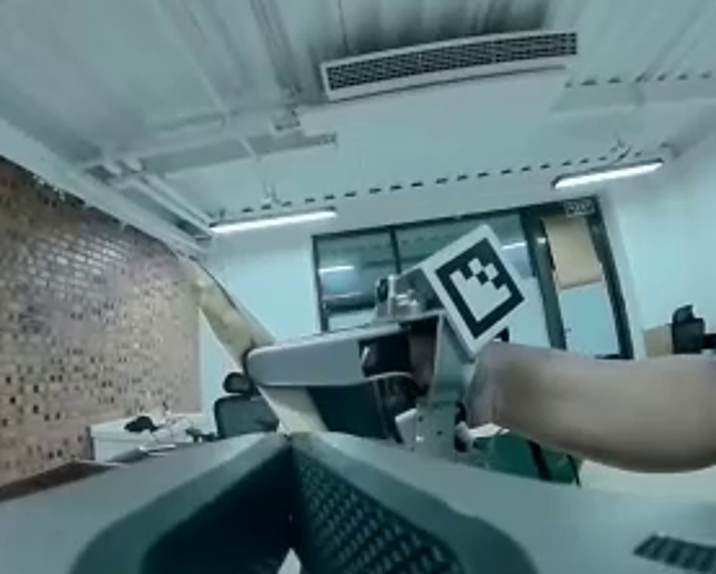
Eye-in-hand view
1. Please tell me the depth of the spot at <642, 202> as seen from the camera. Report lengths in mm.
approximately 5861 mm
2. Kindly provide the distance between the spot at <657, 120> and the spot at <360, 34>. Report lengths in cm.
approximately 471.1 cm
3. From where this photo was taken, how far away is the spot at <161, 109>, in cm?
approximately 327.0 cm
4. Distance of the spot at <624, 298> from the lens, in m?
approximately 5.901 m
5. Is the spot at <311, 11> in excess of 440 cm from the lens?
no
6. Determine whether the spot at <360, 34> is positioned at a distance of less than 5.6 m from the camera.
yes
